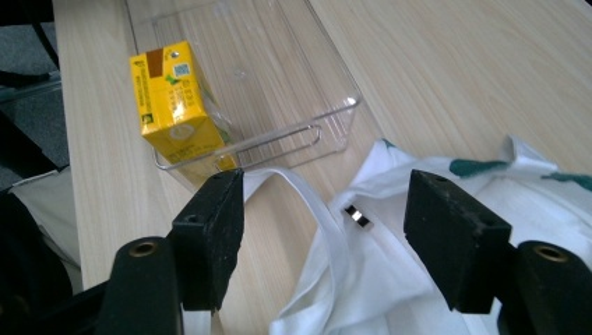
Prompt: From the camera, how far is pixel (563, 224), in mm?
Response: 214 millimeters

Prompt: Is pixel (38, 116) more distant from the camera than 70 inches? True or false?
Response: false

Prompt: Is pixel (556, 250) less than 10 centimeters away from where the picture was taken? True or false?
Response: true

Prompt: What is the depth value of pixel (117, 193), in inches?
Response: 11.2 inches

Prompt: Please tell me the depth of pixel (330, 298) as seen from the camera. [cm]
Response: 19.7 centimeters

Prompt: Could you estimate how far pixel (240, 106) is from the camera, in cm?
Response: 31.6 centimeters

